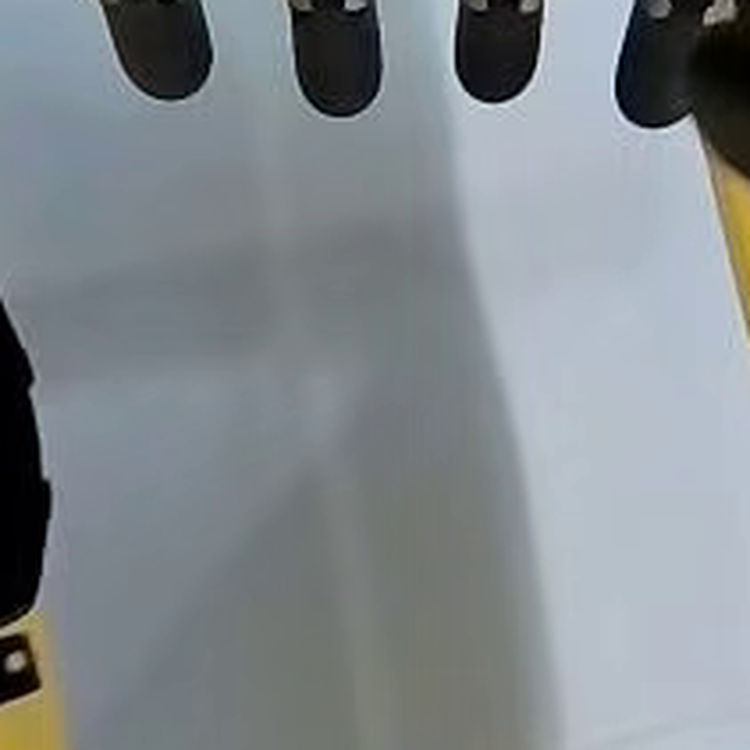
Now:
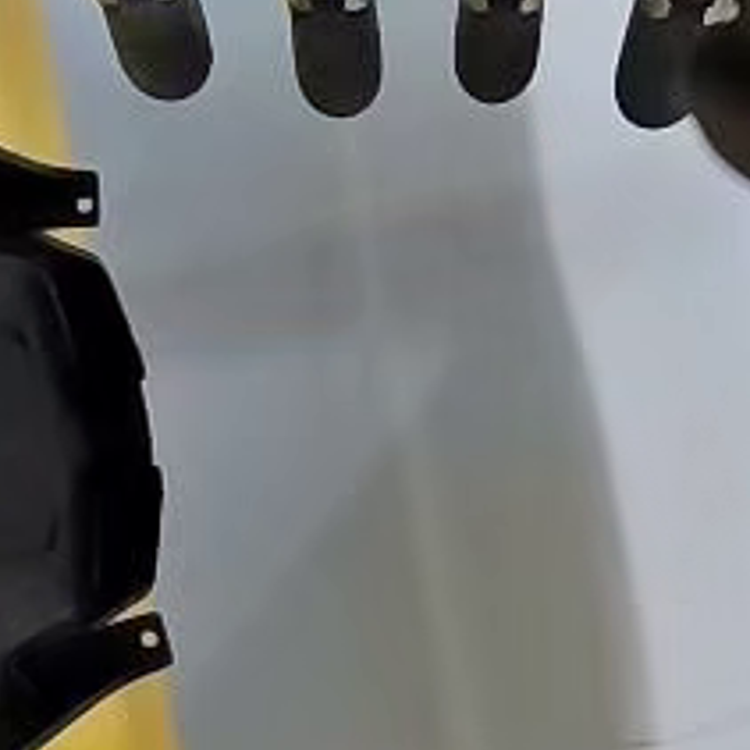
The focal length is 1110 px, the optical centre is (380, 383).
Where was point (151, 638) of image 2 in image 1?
[17, 660]
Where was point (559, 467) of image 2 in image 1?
[481, 481]
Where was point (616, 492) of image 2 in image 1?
[538, 506]
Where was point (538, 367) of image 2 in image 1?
[459, 380]
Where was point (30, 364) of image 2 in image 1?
out of view
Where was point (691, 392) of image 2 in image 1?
[612, 405]
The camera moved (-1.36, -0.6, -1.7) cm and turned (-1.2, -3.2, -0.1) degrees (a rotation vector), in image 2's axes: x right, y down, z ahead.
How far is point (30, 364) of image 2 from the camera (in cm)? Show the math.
Same point in image 1: out of view, so can't triangulate
Depth ≈ 35.9 cm
